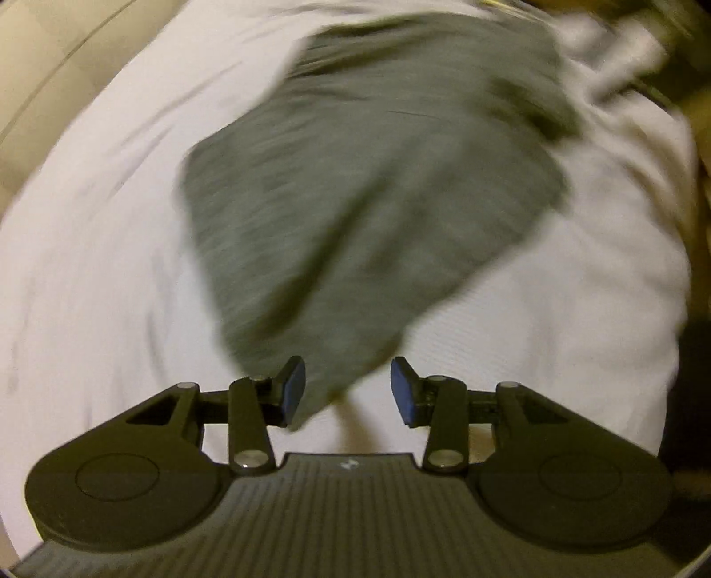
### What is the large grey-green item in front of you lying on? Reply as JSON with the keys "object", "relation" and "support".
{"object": "grey-green cloth", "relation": "on", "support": "white sheet"}

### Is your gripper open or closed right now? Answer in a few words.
It is open.

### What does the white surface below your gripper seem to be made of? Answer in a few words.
Soft fabric

### Is the spot at column 142, row 355 nearer to the point the photo was taken from than the white bed sheet seen at column 89, row 267? (Y/N)
Y

